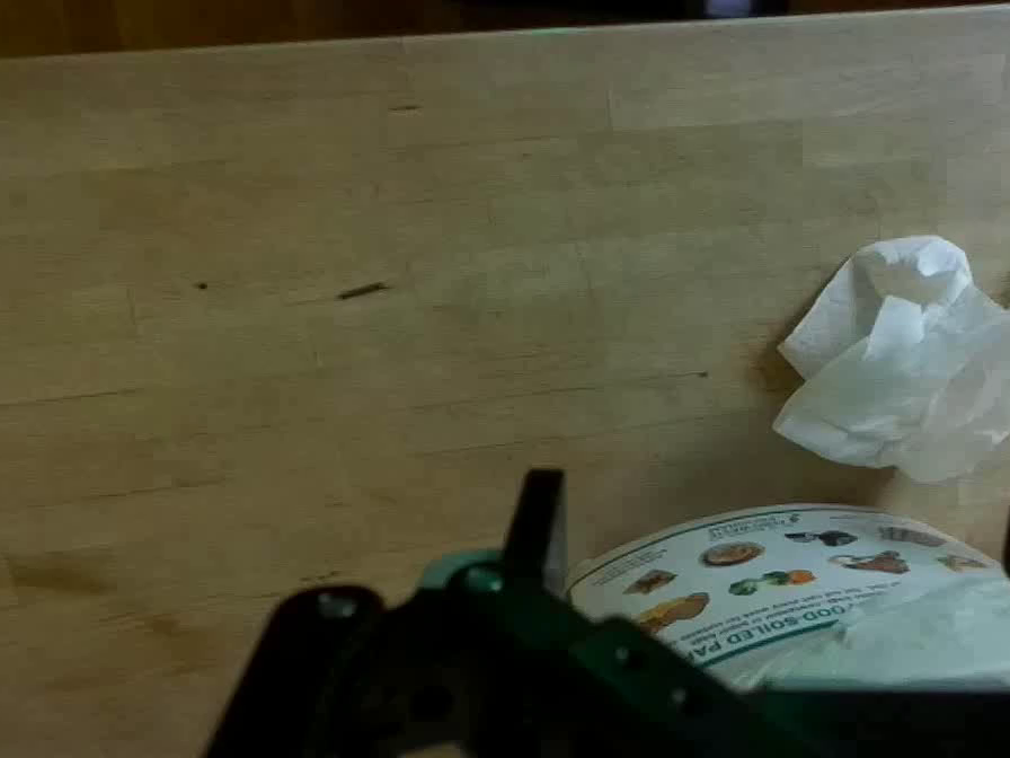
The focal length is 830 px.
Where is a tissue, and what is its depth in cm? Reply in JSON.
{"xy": [910, 353], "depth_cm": 38.6}
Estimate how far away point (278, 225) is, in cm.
35.5
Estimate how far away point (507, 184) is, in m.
0.367
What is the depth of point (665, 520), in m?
0.419
